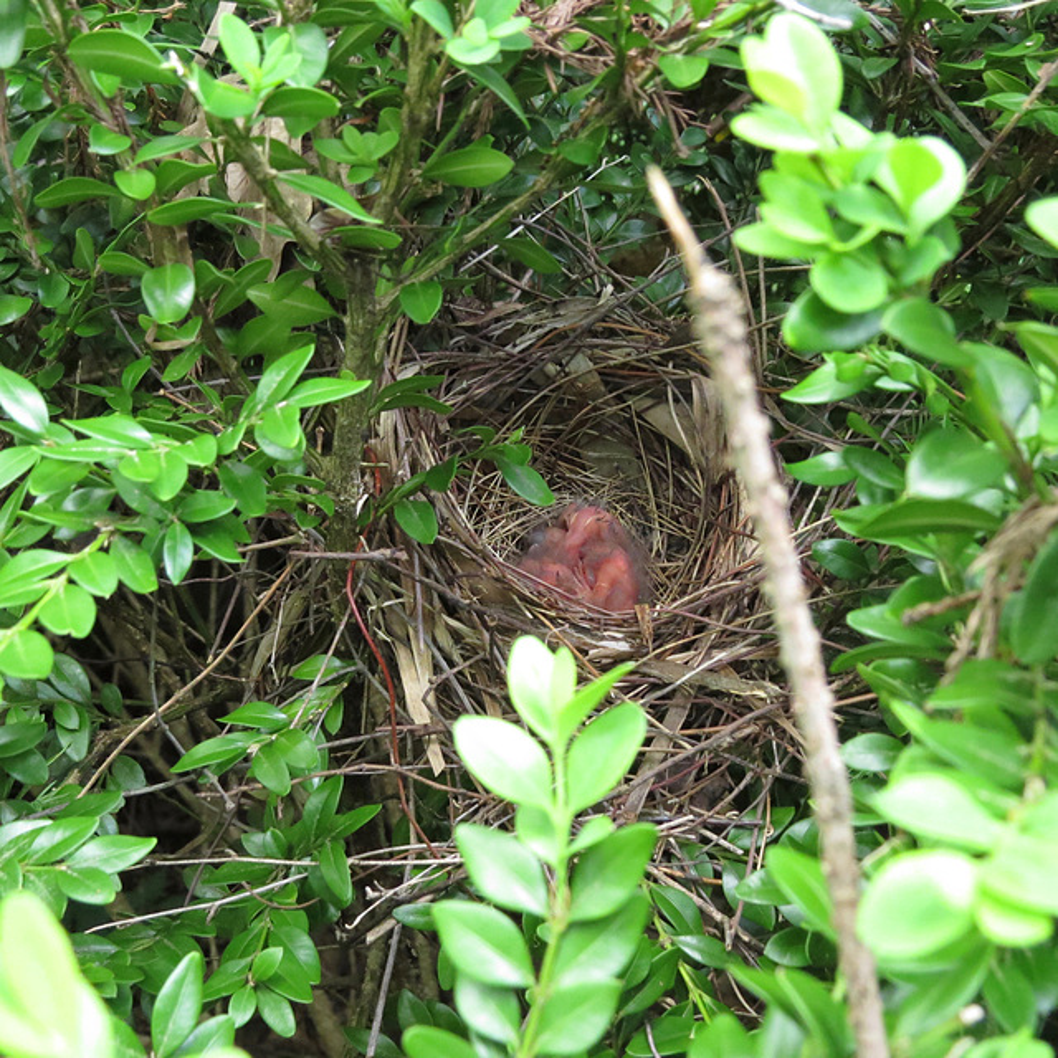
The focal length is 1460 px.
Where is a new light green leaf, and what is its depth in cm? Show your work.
Pixel: (795, 70)
Endpoints: (767, 23), (829, 123)
Apparent span = √((829 − 767)² + (123 − 23)²) = 118 px
Actual span ≈ 2.1 cm
Depth = focal length × actual span / apparent span = 1460 × 2.1 / 118 = 26.0 cm
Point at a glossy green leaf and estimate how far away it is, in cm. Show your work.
Pixel: (918, 905)
Endpoints: (867, 943), (972, 862)
Apparent span = √((972 − 867)² + (943 − 862)²) = 133 px
Actual span ≈ 2.1 cm
Depth = focal length × actual span / apparent span = 1460 × 2.1 / 133 = 23.1 cm
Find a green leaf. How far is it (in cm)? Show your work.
Pixel: (923, 519)
Endpoints: (840, 524), (996, 514)
Apparent span = √((996 − 840)² + (524 − 514)²) = 156 px
Actual span ≈ 2.8 cm
Depth = focal length × actual span / apparent span = 1460 × 2.8 / 156 = 26.2 cm
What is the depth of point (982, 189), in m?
0.40
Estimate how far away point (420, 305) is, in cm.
34.8
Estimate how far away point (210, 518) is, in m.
0.32
